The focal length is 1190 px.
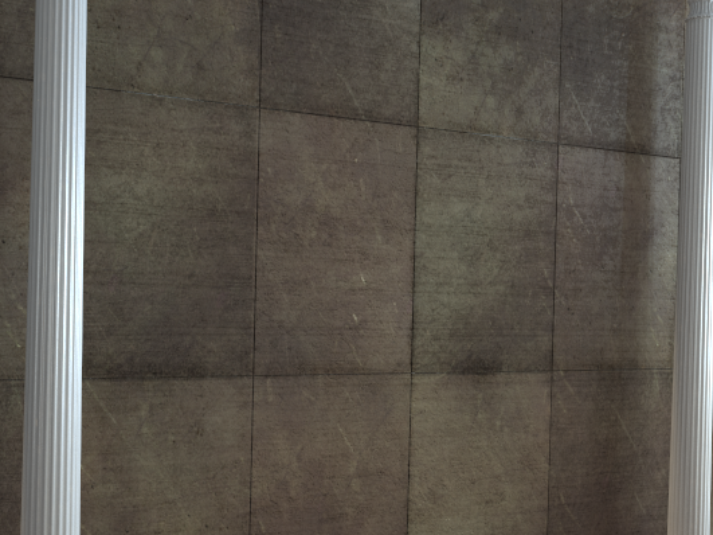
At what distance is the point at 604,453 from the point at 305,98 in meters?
2.16

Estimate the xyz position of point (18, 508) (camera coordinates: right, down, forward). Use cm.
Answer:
(-114, 81, 401)

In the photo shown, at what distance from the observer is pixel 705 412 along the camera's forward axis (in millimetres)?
5311

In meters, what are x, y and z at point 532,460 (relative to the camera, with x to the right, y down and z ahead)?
(0.77, 0.85, 5.18)

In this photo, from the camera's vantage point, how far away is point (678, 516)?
531cm

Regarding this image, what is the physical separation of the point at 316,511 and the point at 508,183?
1.62 metres

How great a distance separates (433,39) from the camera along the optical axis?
491cm

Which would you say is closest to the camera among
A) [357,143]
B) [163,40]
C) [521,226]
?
[163,40]

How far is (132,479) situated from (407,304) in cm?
132

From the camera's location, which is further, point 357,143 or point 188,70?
point 357,143

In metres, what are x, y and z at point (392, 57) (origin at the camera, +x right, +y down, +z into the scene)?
(0.15, -0.84, 4.81)

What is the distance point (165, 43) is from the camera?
430 cm

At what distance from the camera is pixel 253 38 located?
4.48m

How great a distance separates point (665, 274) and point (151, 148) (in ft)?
8.56

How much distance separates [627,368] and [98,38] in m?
2.82

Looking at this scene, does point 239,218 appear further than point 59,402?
Yes

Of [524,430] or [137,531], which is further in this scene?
[524,430]

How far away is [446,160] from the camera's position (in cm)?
494

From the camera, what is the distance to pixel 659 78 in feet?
18.4

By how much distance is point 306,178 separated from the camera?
4.60 m

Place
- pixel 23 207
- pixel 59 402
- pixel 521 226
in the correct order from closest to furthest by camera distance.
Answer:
1. pixel 59 402
2. pixel 23 207
3. pixel 521 226

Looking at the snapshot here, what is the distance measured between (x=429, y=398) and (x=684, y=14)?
2.29 m

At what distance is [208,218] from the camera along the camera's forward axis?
4381 mm
